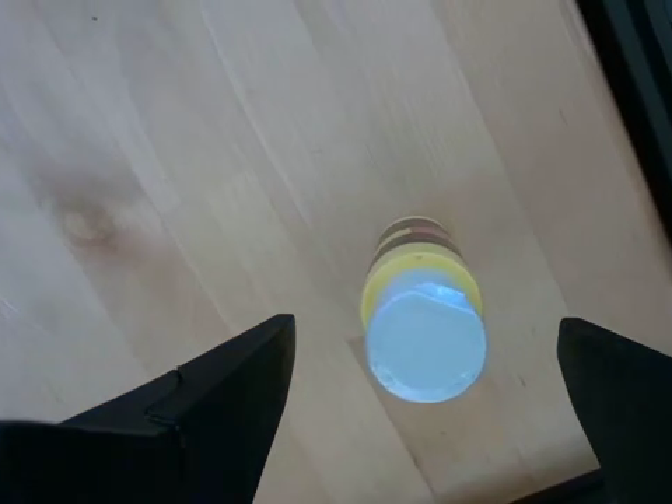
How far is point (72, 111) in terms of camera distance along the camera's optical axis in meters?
0.203

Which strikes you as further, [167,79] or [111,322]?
[111,322]

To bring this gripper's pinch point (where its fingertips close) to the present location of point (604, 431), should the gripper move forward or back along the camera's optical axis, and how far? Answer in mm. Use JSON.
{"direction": "back", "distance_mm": 25}

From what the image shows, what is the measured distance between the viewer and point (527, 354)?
0.637 feet

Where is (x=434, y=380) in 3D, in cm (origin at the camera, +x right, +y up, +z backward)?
(2.2, -2.8, -9.7)

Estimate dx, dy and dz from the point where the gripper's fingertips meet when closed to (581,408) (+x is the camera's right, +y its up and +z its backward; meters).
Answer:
(0.030, -0.013, 0.017)

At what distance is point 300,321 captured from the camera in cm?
20.6

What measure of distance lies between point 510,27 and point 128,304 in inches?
7.97

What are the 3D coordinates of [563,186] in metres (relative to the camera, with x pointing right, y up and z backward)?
(0.095, 0.027, -0.179)

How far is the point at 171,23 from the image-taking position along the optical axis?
18.9 cm

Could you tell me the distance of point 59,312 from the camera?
0.731 feet

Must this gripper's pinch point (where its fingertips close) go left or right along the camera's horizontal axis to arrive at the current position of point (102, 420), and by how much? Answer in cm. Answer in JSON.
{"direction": "left", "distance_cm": 5.1}

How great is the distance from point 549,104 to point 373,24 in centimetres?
7.7

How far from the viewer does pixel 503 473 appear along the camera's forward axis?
0.206 metres

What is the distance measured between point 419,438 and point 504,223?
0.108 m

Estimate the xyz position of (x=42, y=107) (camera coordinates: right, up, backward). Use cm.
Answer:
(-12.3, 6.1, -20.4)

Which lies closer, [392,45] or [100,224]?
[392,45]

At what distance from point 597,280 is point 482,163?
7.2cm

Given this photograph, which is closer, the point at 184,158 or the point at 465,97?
the point at 465,97

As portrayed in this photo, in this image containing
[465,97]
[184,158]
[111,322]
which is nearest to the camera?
[465,97]

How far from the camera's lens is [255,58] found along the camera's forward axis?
0.187m

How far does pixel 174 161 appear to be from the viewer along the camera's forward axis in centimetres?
20.0

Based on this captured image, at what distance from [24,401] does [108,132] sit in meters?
0.139

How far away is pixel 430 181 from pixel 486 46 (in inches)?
2.23

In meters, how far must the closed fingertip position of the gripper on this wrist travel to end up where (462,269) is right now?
0.021

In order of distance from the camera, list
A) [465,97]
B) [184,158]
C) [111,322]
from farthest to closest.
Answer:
[111,322] > [184,158] > [465,97]

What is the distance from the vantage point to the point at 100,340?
223mm
